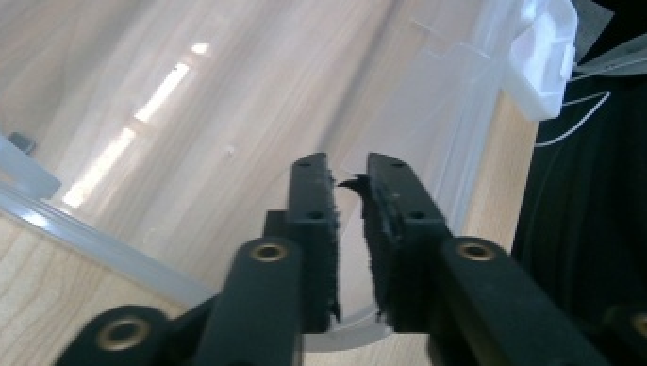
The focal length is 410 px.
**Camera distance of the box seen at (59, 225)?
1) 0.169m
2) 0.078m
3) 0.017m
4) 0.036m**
1

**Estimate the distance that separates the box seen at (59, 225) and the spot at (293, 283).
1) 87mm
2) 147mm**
2

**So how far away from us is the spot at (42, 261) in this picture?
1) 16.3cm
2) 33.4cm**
1

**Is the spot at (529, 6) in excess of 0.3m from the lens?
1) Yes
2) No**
2

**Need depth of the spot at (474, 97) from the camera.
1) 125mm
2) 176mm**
1

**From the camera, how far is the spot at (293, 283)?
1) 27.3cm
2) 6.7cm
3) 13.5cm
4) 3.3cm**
2

